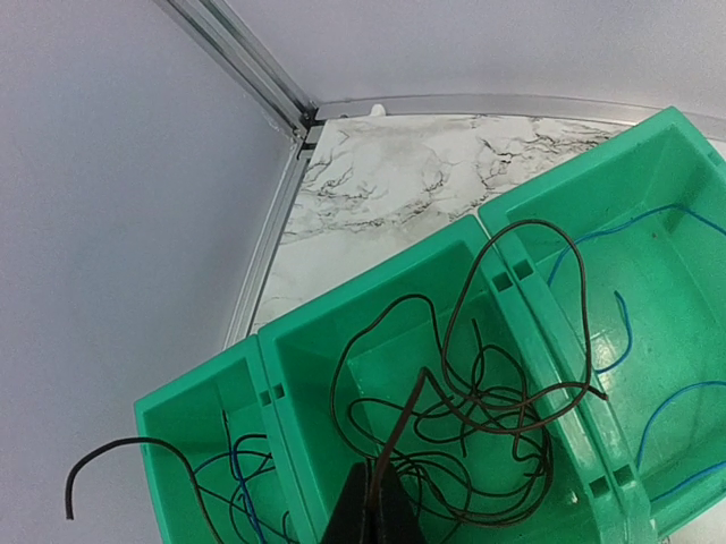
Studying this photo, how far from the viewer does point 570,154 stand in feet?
0.755

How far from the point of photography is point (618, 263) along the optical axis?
195mm

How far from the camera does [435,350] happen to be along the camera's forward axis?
0.741 ft

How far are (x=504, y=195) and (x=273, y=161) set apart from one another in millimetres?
290

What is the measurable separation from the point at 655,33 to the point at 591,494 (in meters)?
0.267

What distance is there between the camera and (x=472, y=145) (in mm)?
263

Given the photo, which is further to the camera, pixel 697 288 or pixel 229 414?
pixel 229 414

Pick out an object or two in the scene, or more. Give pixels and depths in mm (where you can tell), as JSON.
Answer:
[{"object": "green bin", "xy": [490, 222], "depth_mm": 156}, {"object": "dark cable", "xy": [461, 414]}]

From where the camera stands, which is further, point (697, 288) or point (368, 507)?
point (697, 288)

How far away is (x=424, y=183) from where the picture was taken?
0.886 ft

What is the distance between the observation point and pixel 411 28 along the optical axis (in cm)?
24.6

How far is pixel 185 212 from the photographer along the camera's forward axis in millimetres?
301

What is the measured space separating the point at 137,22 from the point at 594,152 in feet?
1.075

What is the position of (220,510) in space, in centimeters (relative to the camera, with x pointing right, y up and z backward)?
(-10.3, -15.8, -21.7)

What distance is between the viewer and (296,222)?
30.9 centimetres

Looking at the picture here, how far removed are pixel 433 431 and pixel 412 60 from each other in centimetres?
27.9

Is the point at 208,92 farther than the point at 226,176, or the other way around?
the point at 226,176

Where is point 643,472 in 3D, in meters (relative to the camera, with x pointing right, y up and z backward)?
(0.149, -0.104, -0.153)
